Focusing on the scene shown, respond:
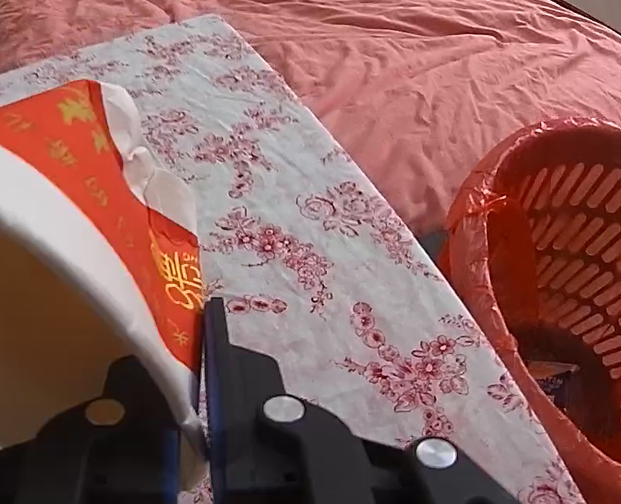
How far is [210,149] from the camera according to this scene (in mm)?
289

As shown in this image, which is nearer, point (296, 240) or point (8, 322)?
point (8, 322)

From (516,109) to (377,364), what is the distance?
0.693 metres

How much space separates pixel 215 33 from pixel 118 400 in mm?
393

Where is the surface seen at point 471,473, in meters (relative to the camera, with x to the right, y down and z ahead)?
(0.027, 0.034, 0.069)

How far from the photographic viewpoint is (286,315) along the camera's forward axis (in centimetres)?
21.5

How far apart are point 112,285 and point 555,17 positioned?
1.316 metres

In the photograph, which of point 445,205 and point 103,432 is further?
point 445,205

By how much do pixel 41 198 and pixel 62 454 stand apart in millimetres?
39

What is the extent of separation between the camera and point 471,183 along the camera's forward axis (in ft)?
0.933

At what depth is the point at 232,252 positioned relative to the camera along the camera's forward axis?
0.238 m

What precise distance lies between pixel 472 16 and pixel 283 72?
20.84 inches

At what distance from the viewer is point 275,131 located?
30.1 centimetres

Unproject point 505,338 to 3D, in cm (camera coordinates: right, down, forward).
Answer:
(9.4, 4.2, 21.7)

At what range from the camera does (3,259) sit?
0.087 metres

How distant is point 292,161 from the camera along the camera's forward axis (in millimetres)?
283

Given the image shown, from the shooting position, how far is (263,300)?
0.220 metres

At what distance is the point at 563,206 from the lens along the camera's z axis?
370 millimetres

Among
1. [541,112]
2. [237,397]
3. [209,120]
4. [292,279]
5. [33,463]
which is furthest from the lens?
[541,112]

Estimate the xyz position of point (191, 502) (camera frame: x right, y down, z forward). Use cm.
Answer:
(-3.8, 9.3, 16.0)

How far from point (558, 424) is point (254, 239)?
6.80 inches

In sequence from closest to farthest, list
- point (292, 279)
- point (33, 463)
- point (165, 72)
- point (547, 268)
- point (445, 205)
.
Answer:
point (33, 463)
point (292, 279)
point (165, 72)
point (547, 268)
point (445, 205)

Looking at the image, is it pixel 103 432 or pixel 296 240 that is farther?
pixel 296 240
